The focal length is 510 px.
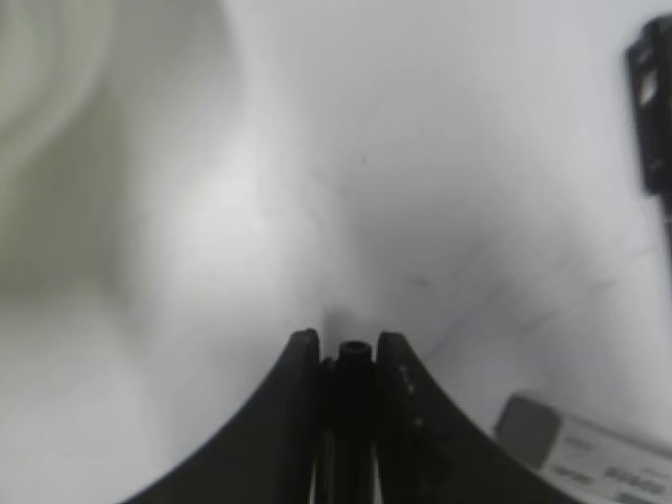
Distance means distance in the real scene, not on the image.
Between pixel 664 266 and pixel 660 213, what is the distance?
16mm

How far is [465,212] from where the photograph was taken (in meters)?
0.157

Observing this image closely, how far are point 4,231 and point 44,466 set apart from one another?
0.239 feet

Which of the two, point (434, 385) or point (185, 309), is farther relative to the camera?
point (185, 309)

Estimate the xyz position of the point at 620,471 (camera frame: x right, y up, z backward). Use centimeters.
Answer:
(8.5, -7.1, -15.6)

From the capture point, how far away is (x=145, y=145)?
0.499 ft

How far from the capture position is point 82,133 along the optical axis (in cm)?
15.1

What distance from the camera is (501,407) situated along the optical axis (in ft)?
0.525

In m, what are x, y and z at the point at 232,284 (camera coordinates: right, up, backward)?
(-0.031, -0.015, -0.157)

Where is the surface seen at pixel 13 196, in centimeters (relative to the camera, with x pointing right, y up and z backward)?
(-9.4, 1.1, -15.1)

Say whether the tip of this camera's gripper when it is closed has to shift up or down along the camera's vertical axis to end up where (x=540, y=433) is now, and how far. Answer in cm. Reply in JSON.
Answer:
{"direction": "down", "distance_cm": 2.4}

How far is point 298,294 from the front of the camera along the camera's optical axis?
0.517 ft

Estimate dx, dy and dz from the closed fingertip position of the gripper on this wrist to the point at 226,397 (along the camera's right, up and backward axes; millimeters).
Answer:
(-37, -15, -40)

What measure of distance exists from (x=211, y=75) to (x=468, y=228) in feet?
0.291

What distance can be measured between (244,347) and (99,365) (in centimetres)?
4.4

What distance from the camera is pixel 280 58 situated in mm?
150

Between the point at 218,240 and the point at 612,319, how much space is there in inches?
4.86

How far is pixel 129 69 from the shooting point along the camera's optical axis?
0.491ft

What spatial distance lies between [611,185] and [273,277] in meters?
0.106

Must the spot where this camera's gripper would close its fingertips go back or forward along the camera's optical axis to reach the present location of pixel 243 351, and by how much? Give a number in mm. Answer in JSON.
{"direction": "forward", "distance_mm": 39}

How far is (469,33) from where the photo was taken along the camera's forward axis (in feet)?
0.494

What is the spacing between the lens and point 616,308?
161 millimetres

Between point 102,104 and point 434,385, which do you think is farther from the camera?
point 102,104

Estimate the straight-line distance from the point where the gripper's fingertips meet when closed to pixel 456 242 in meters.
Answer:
0.060

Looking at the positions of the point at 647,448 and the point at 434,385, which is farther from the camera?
the point at 647,448
